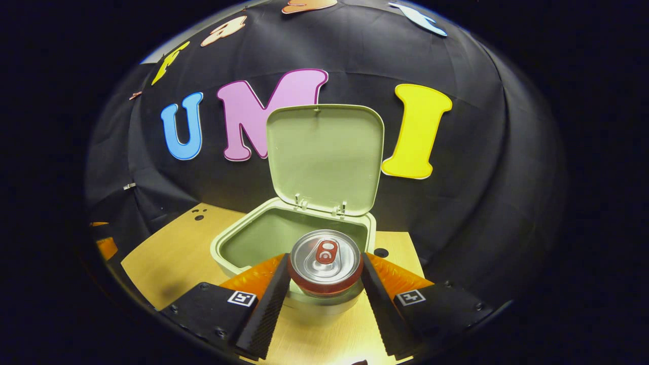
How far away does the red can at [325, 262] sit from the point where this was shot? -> 4 in
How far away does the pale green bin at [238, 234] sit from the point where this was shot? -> 9 in
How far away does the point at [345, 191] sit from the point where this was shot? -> 10 in
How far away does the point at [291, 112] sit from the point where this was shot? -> 9 in
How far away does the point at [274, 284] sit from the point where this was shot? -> 3 in
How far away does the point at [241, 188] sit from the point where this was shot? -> 22 in
